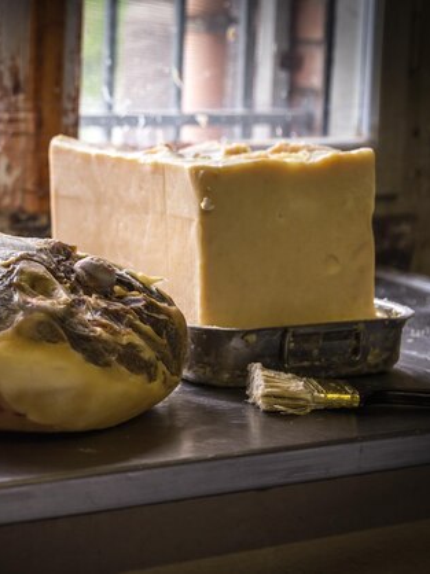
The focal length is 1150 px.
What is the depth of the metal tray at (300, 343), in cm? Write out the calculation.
Edge pixels: (185, 366), (403, 331)
Actual size ≈ 29.0 cm
Apparent size = √((403 - 185)² + (366 - 331)²) = 221 px
Distance = focal length · actual size / apparent size = 1150 · 29.0 / 221 = 150.9 cm
